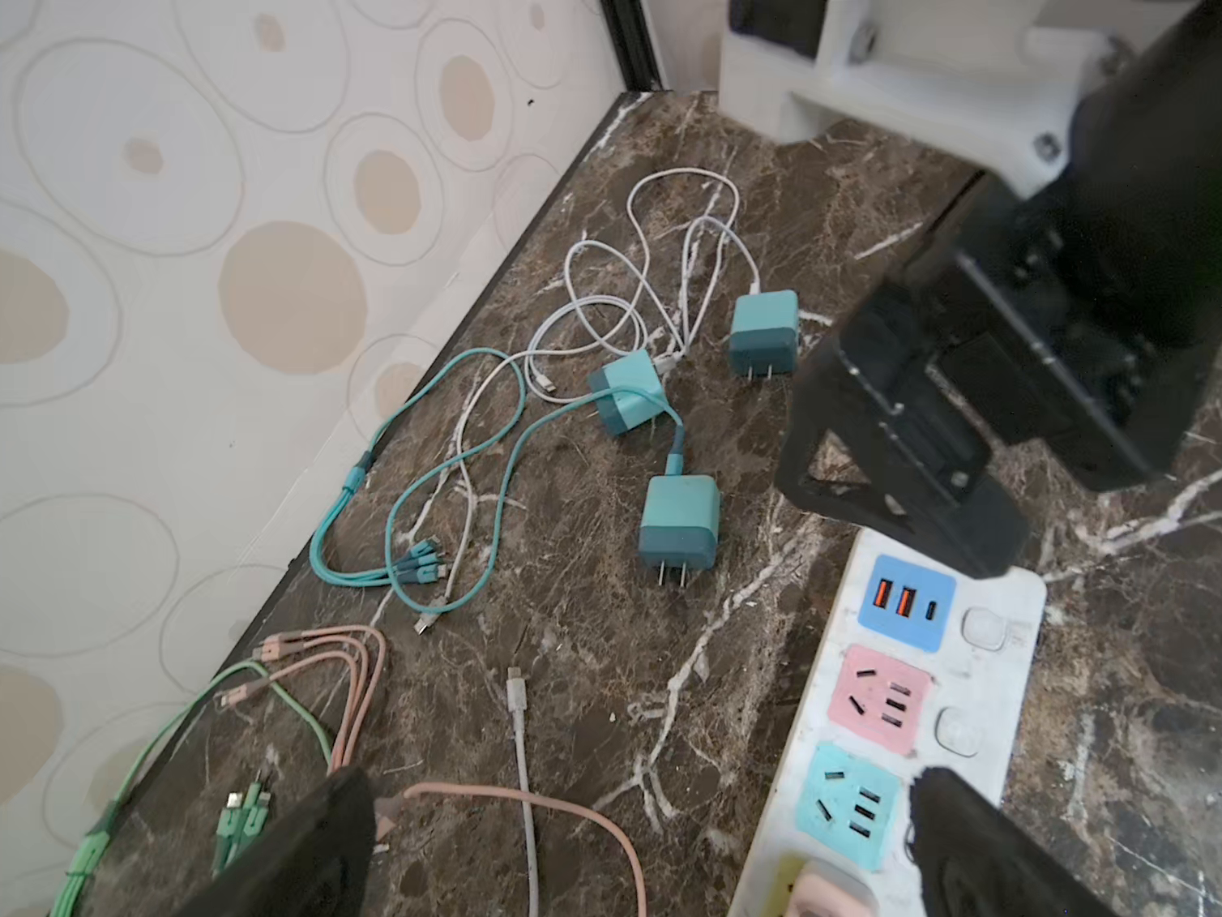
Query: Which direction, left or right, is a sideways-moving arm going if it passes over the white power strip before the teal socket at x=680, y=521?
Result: left
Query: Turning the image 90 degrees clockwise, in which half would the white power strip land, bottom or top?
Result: bottom
